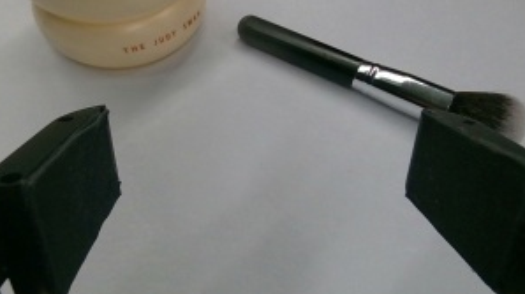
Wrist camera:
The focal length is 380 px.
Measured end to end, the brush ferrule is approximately five centimetres.
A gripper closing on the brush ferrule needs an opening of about two centimetres.
